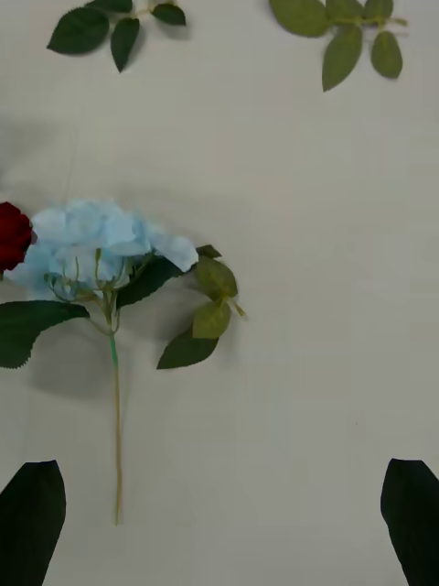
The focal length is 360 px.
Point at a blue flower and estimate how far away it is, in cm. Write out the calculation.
Position in the image: (96, 226)
Edge pixels: (86, 201), (105, 281)
Apparent size = sqrt((105 - 86)^2 + (281 - 201)^2) = 82 px
Actual size: about 6.7 cm
Depth = focal length * actual size / apparent size = 360 * 6.7 / 82 = 29.4 cm
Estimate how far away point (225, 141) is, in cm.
35.9
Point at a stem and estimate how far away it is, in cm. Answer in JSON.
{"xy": [114, 359], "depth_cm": 34.9}
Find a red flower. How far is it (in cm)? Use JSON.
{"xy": [16, 233], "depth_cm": 33.7}
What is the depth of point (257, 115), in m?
0.357
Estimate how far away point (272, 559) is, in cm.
31.2
